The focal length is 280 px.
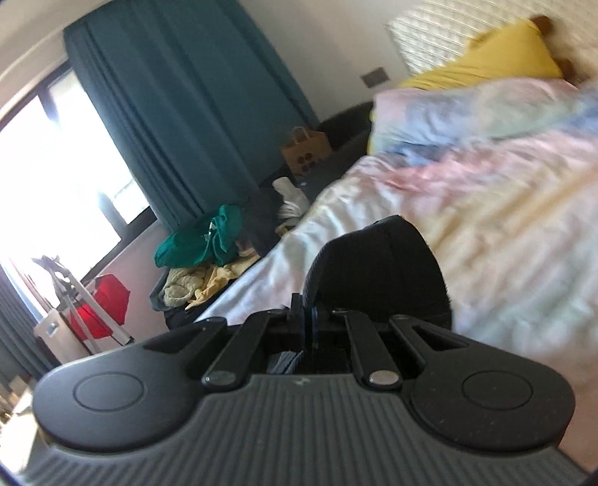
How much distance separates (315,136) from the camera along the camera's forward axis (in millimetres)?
1618

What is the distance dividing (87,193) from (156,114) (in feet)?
2.484

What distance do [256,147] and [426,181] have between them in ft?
4.624

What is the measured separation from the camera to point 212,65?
157.6cm

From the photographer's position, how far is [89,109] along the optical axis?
4.699 feet

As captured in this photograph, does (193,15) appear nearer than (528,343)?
No

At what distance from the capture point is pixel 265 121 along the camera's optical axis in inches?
70.22

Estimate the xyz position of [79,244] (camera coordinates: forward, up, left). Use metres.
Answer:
(1.519, -0.057, 1.594)

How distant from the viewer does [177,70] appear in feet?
4.830

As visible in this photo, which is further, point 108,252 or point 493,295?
point 108,252

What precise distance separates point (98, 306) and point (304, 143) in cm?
143.6

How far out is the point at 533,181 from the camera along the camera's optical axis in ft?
1.133

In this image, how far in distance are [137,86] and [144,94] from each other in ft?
0.284

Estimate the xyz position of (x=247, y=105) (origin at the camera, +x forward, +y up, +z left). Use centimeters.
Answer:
(172.1, 88.0, 37.7)

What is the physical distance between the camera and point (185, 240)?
4.985 ft

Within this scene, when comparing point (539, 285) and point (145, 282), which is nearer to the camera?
point (539, 285)

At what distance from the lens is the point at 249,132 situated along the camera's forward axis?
1747 mm

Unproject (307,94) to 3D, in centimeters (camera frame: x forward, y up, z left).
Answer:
(185.9, 103.5, -2.7)

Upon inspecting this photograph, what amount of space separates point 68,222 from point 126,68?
1.144 metres

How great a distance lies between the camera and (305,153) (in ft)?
5.411

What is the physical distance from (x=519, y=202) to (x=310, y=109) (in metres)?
1.821

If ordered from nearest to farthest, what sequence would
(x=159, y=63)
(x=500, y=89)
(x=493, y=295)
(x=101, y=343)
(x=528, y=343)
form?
(x=528, y=343)
(x=493, y=295)
(x=500, y=89)
(x=101, y=343)
(x=159, y=63)

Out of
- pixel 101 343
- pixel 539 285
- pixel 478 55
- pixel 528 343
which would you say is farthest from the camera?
pixel 101 343
